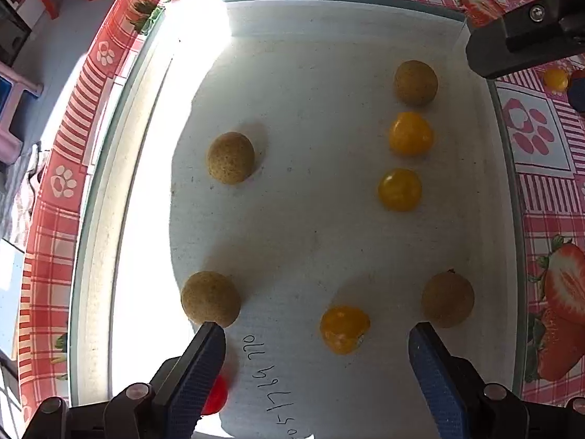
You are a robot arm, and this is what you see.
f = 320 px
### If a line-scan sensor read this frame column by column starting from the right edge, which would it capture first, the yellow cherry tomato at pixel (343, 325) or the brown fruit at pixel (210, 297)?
the yellow cherry tomato

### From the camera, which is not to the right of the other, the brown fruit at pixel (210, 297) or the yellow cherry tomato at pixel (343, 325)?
the brown fruit

